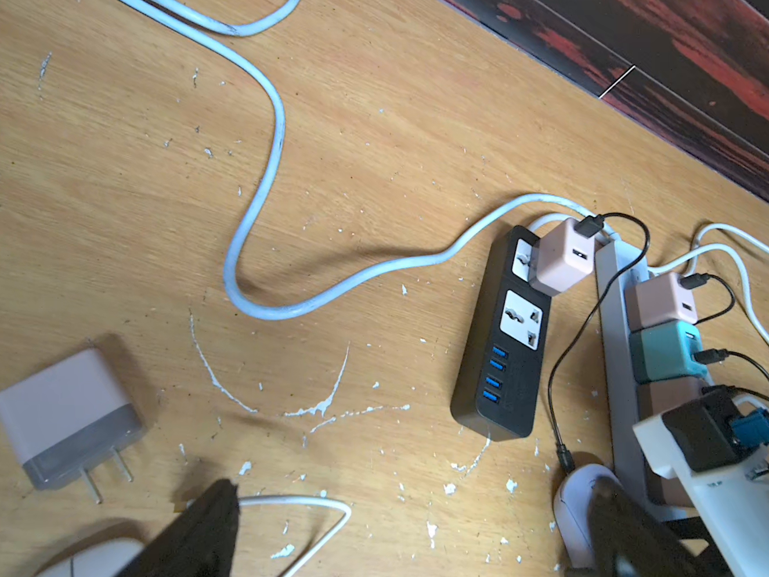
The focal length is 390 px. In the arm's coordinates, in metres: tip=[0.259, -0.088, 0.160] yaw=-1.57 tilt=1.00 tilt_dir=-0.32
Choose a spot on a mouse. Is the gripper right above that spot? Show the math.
Mouse: pixel (574, 491)
Spot straight below the gripper: (285, 486)
Offset right in the image: about 0.197 m
Offset up in the image: about -0.004 m
Image right, in the arm's axes = (cos(yaw), sin(yaw)) = (cos(-1.57), sin(-1.57)) = (0.001, -1.000)
Image up, in the arm's axes = (-sin(yaw), cos(yaw)) = (1.000, 0.001)
Move = offset right * image right + offset up * image up = 0.197 * (0.001, -1.000) + (-0.004) * (1.000, 0.001) = (-0.004, -0.197) m
Goal = tip + move = (0.259, -0.088) + (-0.004, -0.197) = (0.255, -0.285) m
Distance to move = sqrt((-0.004)^2 + (-0.197)^2) = 0.197 m
Lined up (within 0.02 m)? 0.197 >= 0.02, so no
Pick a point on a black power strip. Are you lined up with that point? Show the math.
Black power strip: pixel (493, 404)
Spot straight below the gripper: (285, 486)
Offset right in the image: about 0.122 m
Offset up in the image: about 0.045 m
Image right, in the arm's axes = (cos(yaw), sin(yaw)) = (cos(-1.57), sin(-1.57)) = (0.001, -1.000)
Image up, in the arm's axes = (-sin(yaw), cos(yaw)) = (1.000, 0.001)
Move = offset right * image right + offset up * image up = 0.122 * (0.001, -1.000) + 0.045 * (1.000, 0.001) = (0.045, -0.122) m
Goal = tip + move = (0.259, -0.088) + (0.045, -0.122) = (0.304, -0.210) m
Distance to move = sqrt(0.045^2 + (-0.122)^2) = 0.130 m
Lined up (within 0.02 m)? 0.130 >= 0.02, so no
